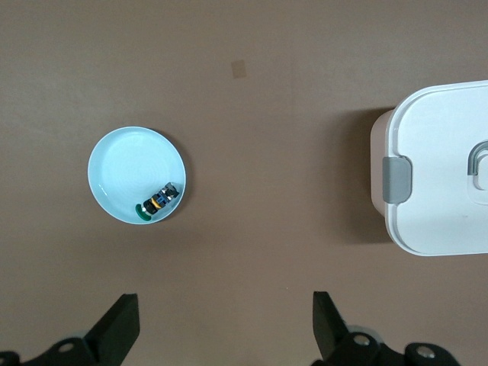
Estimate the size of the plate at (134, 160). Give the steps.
Actual size ≈ 18.4 cm
Opposite edges: (136, 126), (136, 223)
Size in pixels = 223 - 126 = 97 px
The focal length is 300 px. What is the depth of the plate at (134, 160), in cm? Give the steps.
Distance = focal length × actual size / size in pixels = 300 × 18.4 / 97 = 56.9 cm
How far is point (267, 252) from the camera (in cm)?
58.8
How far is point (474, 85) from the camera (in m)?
0.381
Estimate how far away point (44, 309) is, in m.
0.632
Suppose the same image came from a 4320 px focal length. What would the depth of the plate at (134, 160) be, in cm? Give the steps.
Distance = focal length × actual size / size in pixels = 4320 × 18.4 / 97 = 819.5 cm
